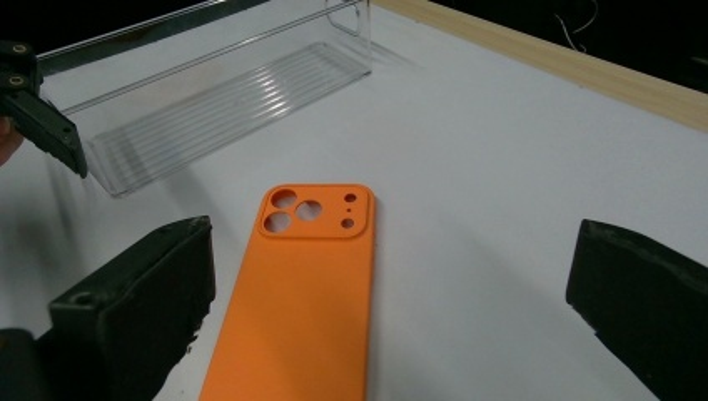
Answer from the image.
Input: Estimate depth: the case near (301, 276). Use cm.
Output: 20
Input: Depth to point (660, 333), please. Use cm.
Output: 7
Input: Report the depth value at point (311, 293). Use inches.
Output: 8
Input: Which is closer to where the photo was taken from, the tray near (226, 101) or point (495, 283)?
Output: point (495, 283)
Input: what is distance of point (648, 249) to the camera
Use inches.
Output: 3
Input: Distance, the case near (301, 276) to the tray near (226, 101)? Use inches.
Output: 9
